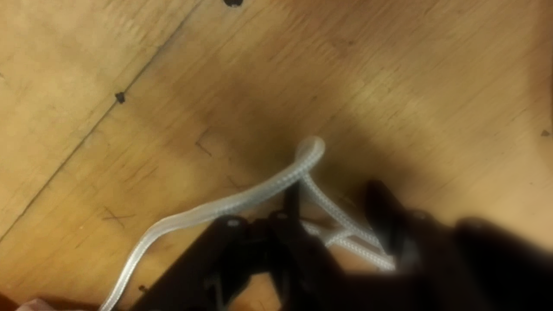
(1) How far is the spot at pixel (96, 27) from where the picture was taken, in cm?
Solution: about 13.9 cm
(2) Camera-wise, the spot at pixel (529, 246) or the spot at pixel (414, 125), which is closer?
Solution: the spot at pixel (529, 246)
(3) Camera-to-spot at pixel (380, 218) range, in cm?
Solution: about 15.3 cm
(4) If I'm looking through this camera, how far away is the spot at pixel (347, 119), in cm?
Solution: about 15.6 cm
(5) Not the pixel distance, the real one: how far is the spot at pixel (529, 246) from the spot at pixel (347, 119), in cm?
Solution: about 8.6 cm
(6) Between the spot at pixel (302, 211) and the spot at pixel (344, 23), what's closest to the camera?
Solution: the spot at pixel (344, 23)
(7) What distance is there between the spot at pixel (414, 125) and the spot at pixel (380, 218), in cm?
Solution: about 5.0 cm
